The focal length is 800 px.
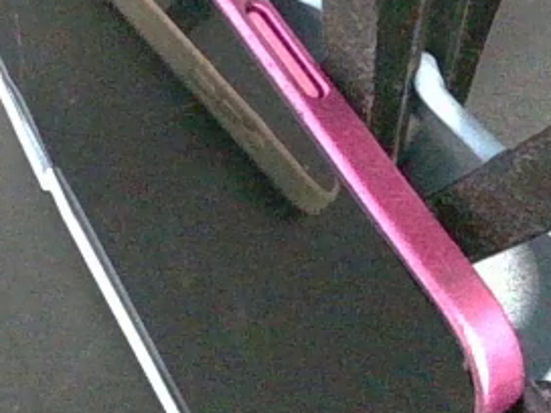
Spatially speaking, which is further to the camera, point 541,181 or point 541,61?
point 541,61

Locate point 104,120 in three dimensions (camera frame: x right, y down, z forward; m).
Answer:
(-0.029, -0.014, 0.132)

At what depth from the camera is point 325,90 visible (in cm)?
9.7

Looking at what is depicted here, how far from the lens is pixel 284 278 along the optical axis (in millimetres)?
105

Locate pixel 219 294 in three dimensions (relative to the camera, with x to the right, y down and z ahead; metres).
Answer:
(-0.008, 0.013, 0.118)

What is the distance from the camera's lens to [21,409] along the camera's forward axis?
0.160 meters

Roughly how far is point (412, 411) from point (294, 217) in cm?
2.7

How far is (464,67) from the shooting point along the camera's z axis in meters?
0.114

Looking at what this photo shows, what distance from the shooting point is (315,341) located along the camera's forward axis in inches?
4.09

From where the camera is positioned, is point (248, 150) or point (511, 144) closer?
point (248, 150)

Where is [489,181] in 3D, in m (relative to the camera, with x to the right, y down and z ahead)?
(0.023, -0.003, 0.086)

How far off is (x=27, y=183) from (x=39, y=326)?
0.105 feet

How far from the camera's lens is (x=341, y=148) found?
0.093m

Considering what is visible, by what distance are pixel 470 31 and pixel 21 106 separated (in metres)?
0.094

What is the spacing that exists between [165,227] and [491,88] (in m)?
0.087

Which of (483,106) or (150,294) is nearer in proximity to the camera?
(150,294)

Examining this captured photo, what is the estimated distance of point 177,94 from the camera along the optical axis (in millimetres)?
112

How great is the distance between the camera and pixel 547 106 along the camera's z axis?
0.568 feet

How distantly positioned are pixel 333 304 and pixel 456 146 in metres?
0.025

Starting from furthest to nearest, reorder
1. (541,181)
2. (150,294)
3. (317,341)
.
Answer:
(150,294) > (317,341) > (541,181)

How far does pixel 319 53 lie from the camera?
10.1 cm

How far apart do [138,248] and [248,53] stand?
0.162ft

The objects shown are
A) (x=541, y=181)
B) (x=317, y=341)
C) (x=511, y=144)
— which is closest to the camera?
(x=541, y=181)
